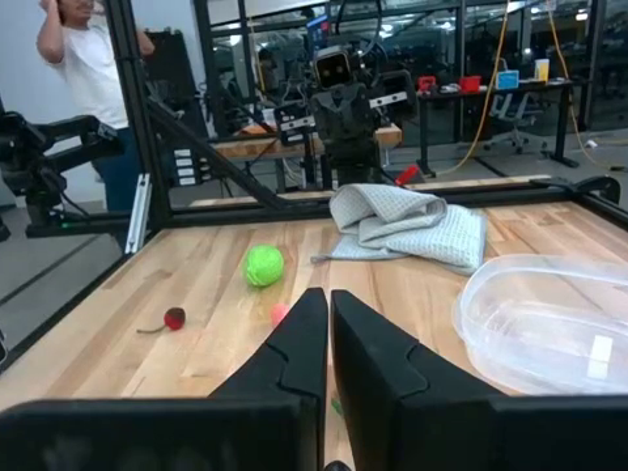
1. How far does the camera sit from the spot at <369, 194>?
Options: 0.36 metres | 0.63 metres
0.63 metres
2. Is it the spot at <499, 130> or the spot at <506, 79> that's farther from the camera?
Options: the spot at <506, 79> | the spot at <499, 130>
the spot at <499, 130>
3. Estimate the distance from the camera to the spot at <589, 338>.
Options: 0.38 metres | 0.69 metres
0.38 metres
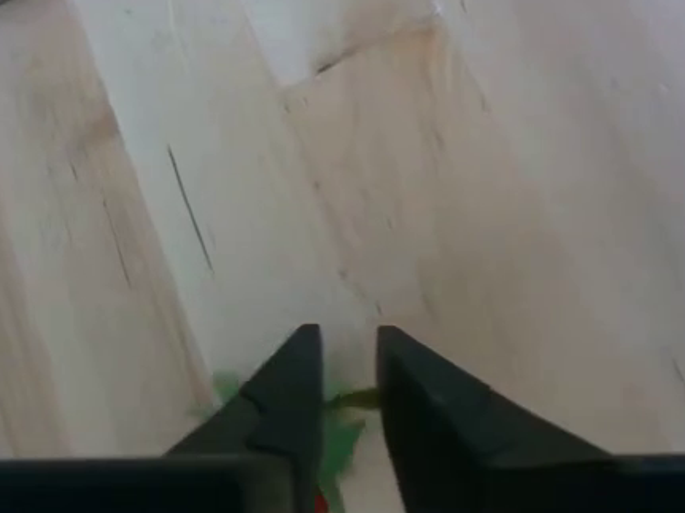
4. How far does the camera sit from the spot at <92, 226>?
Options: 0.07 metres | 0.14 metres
0.14 metres
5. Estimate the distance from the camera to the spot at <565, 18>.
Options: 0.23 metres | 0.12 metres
0.12 metres
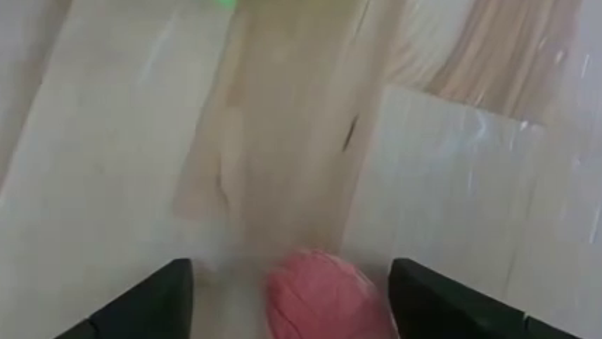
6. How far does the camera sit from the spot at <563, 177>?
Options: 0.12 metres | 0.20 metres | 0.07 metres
0.12 metres
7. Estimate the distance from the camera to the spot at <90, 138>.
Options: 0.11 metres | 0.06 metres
0.11 metres
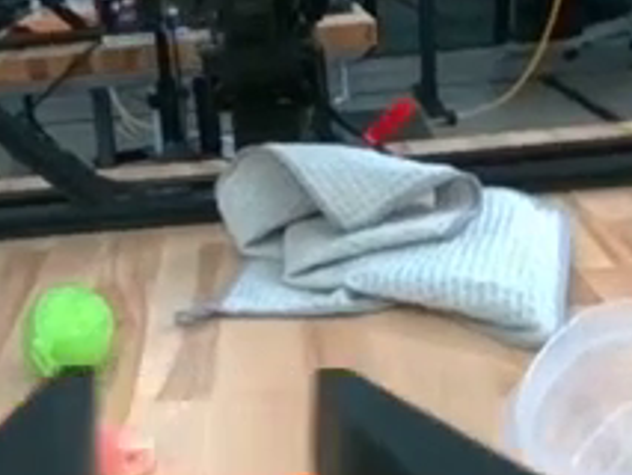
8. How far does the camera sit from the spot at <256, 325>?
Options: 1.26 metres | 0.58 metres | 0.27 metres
0.58 metres
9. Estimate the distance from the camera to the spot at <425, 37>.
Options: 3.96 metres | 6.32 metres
3.96 metres
